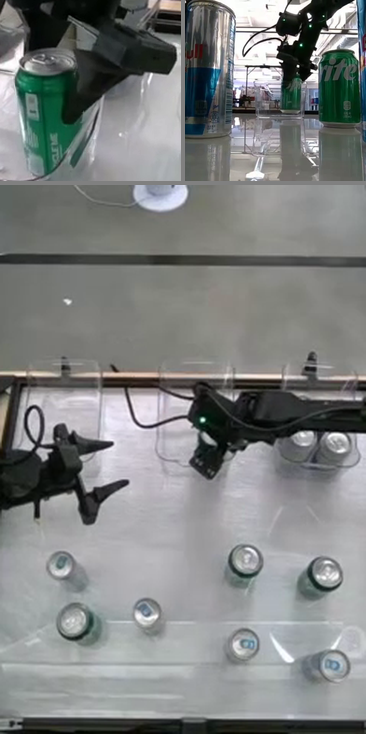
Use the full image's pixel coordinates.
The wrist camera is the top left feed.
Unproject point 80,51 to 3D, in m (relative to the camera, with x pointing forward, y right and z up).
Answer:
(0.254, -0.008, 0.028)

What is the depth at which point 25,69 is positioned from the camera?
287 millimetres

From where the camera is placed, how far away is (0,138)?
41.9 cm

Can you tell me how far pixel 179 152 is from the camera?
15.72 inches

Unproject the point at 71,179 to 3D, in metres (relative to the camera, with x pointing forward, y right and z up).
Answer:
(0.364, -0.021, -0.093)

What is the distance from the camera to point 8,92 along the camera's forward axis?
50.2cm

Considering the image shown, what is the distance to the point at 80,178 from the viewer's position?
366 mm

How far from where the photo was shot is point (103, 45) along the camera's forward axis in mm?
240

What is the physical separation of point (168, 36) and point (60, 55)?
387 millimetres

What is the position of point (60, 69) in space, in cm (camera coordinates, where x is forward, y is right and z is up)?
(28.5, -2.5, 1.7)

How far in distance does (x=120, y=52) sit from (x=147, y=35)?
32 mm

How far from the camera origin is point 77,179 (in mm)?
365

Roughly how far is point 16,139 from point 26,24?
15.6 centimetres

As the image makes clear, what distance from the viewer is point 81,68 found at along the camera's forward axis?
265 mm

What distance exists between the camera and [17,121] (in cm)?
44.6
